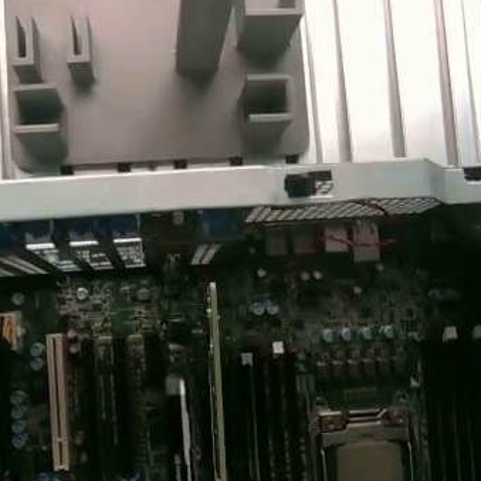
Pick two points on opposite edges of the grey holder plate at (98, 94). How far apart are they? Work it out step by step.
Physical size ≈ 20.2 cm
Edge pixels: (7, 65), (301, 51)
Size in pixels = √((301 - 7)² + (65 - 51)²) = 294 px
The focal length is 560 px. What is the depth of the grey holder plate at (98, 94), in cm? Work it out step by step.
Depth = focal length × physical size / size in pixels = 560 × 20.2 / 294 = 38.5 cm
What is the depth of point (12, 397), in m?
0.356
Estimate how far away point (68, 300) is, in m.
0.368
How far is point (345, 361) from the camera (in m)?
0.375
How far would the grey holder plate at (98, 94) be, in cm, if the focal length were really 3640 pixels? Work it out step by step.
Depth = focal length × physical size / size in pixels = 3640 × 20.2 / 294 = 250.1 cm
